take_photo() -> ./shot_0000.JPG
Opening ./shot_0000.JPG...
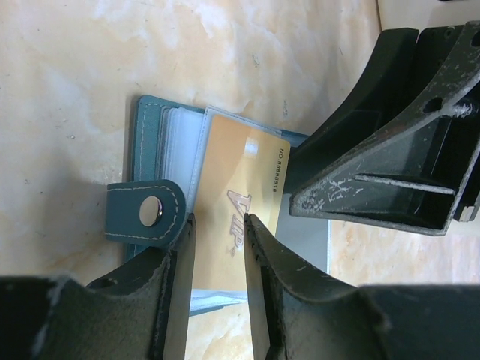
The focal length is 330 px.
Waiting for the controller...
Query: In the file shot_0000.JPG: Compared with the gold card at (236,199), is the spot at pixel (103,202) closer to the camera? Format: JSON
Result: {"estimate": true}
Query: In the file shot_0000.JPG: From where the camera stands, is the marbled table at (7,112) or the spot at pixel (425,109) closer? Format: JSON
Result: {"estimate": "marbled table at (7,112)"}
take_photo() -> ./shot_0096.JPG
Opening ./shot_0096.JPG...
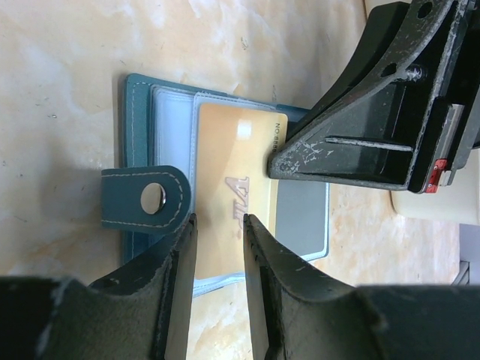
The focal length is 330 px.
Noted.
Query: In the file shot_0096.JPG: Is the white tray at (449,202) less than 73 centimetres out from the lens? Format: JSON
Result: {"estimate": true}
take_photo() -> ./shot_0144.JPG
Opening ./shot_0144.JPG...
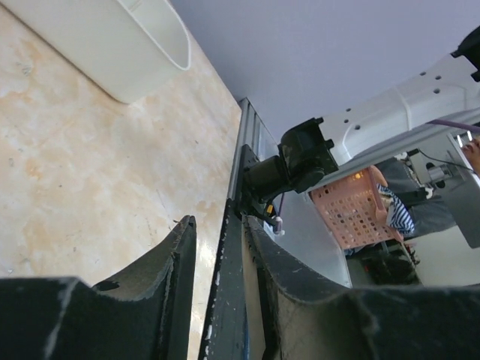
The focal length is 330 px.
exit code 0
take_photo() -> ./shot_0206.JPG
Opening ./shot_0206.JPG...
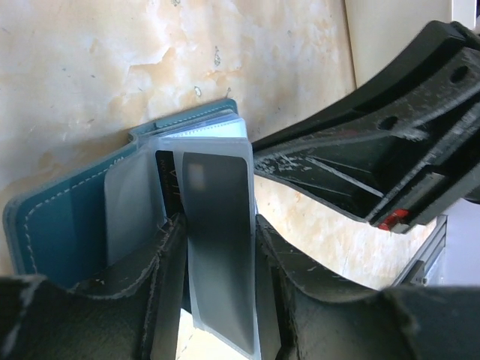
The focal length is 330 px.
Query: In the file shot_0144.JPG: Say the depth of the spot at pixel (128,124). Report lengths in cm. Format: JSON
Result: {"estimate_cm": 33.8}
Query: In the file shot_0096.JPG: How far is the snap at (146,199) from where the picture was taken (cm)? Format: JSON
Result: {"estimate_cm": 11.3}
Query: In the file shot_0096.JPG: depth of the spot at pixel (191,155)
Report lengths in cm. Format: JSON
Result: {"estimate_cm": 14.8}
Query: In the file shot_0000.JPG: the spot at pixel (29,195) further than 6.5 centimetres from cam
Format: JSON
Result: {"estimate": true}
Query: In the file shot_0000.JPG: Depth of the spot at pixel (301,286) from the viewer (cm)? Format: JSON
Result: {"estimate_cm": 7.3}
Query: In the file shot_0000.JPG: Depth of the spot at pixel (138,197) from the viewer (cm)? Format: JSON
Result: {"estimate_cm": 11.4}
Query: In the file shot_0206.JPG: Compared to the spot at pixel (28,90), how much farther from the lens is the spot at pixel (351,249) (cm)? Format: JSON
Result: {"estimate_cm": 25.2}
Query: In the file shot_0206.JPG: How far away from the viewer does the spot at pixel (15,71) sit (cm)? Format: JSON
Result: {"estimate_cm": 11.2}
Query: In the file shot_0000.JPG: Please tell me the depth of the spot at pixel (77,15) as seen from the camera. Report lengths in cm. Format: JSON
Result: {"estimate_cm": 12.2}
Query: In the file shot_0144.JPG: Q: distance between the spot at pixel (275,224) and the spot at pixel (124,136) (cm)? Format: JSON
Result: {"estimate_cm": 33.6}
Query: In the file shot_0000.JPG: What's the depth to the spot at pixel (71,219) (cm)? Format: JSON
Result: {"estimate_cm": 12.2}
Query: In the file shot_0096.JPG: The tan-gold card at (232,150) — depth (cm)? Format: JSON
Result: {"estimate_cm": 16.3}
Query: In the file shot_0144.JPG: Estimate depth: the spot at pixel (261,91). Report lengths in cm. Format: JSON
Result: {"estimate_cm": 79.8}
